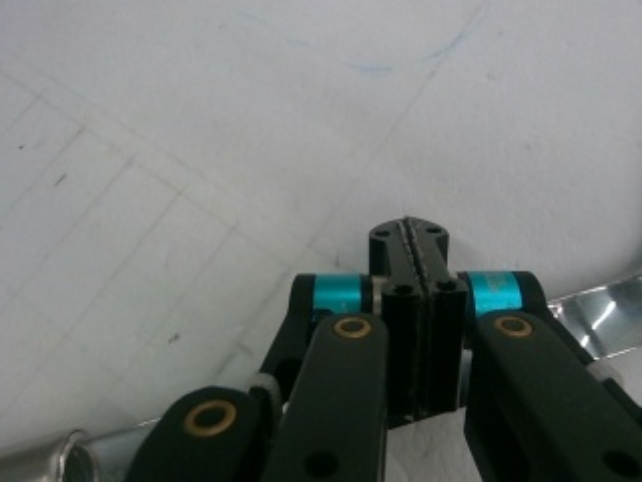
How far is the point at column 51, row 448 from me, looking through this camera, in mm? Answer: Maybe 95 millimeters.
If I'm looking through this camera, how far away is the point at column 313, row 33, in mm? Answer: I'd say 137 millimeters.
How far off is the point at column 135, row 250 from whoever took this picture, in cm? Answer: It's 12.5 centimeters away.
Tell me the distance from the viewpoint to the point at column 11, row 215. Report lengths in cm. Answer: That's 13.3 centimeters.
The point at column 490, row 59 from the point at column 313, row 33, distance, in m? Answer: I get 0.055 meters.
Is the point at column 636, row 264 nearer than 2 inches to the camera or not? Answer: Nope.
